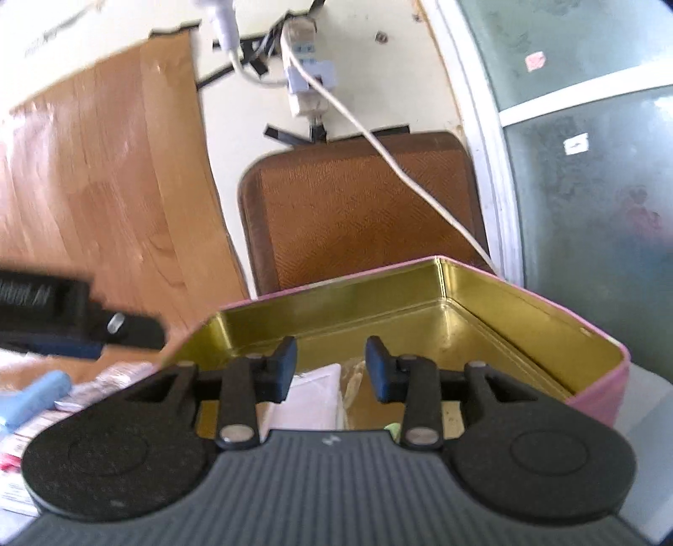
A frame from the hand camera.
**hey which is further back, point column 499, row 315 or point column 433, row 56**
Point column 433, row 56

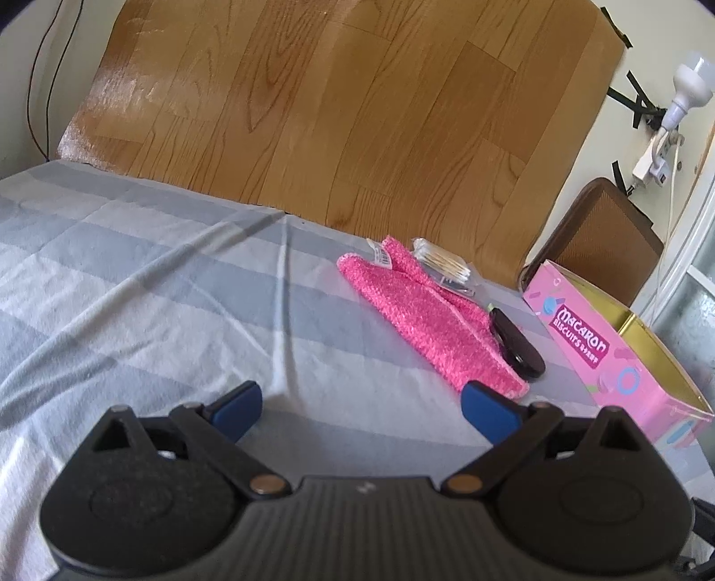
**hey which is further back, point column 177, row 135 or point column 200, row 397**
Point column 177, row 135

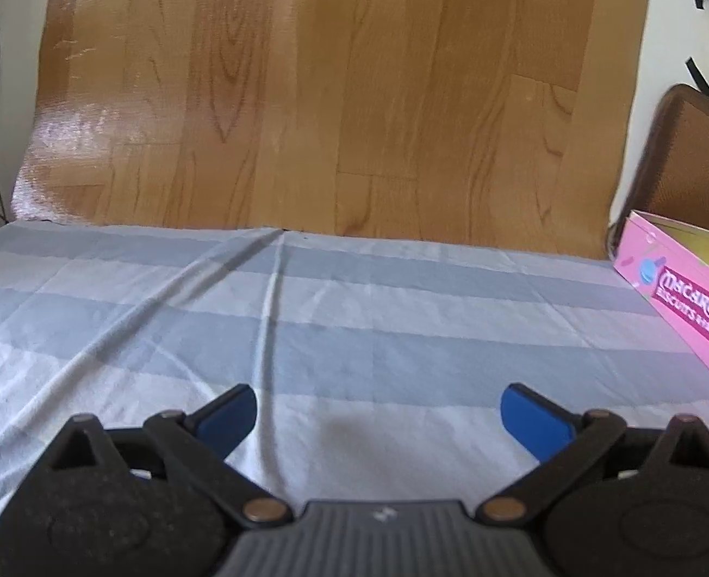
**hey which is further back, point column 658, row 209 or point column 119, row 57**
Point column 658, row 209

